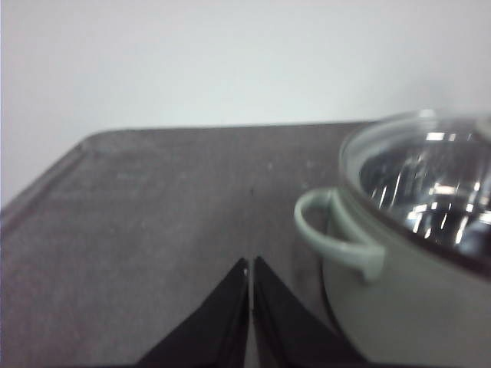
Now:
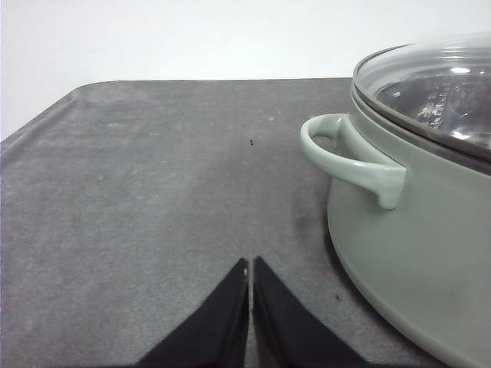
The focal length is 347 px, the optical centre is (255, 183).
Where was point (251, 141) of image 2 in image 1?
[251, 190]
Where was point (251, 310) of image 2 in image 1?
on the gripper
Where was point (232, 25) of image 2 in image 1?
[233, 78]
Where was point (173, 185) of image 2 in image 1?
[180, 237]
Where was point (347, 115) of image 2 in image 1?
[336, 190]
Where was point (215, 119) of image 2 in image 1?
[217, 168]
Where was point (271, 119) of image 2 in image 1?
[270, 167]
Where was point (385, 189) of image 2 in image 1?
[368, 267]
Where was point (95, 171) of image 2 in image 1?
[106, 224]
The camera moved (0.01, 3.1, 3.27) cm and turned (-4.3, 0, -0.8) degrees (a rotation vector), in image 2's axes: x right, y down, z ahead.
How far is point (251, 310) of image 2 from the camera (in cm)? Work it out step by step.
Same point in image 1: it moves with the camera, so can't triangulate
Estimated depth ≈ 11.6 cm
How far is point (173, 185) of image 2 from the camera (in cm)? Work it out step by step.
Same point in image 1: (180, 237)
Lens distortion: small
With the camera's turn undone = (180, 237) rotated by (4.3, 0, 0.8) degrees = (180, 210)
Disparity in y = 210 - 185 = 25 px
Pixels from centre = 210 - 183 = 27 px
Depth = (focal length · move down - pixels from centre · move ahead) / disparity = (347 · 3.1 - 27 · 3.27) / 25 = (1075.7 - 88.29) / 25 = 987.41 / 25 = 39.5 cm
